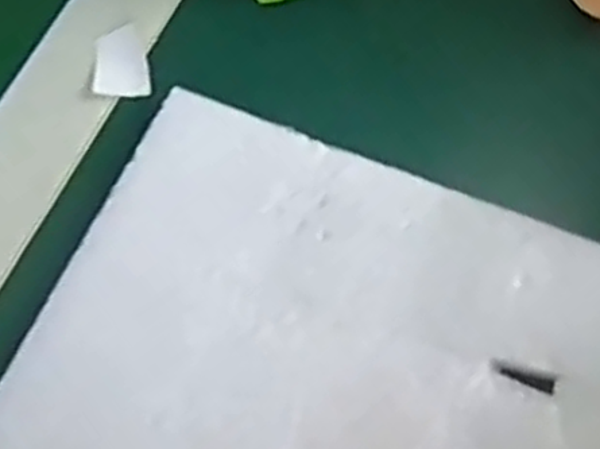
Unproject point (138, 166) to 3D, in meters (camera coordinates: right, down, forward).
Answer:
(-0.055, -0.020, 0.336)

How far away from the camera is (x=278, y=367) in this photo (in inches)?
12.02

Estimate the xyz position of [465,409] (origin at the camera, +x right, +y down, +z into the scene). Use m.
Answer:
(0.050, 0.056, 0.297)

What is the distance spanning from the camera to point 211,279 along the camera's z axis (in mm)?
318

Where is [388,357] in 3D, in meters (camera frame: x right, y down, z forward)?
(0.028, 0.041, 0.303)

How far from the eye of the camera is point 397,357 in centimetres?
30.3

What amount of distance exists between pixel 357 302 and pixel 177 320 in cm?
5.7

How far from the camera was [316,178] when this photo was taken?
1.084 ft

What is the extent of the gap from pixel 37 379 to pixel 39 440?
0.73 inches

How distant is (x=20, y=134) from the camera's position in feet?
1.167

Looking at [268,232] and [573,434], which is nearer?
[573,434]

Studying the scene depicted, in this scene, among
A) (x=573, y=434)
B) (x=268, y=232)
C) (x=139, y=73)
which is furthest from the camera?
(x=139, y=73)

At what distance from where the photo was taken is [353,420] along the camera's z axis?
0.297 metres

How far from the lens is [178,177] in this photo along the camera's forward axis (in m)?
0.333

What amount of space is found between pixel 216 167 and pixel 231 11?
0.238 feet

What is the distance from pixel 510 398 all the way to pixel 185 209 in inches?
4.77

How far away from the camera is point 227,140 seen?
13.32 inches

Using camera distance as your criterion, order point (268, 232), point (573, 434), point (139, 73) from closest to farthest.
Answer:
point (573, 434), point (268, 232), point (139, 73)

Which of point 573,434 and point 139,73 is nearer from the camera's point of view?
point 573,434

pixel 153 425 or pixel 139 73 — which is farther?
pixel 139 73

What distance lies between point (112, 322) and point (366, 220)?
87 mm

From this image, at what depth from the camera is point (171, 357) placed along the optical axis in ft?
1.023
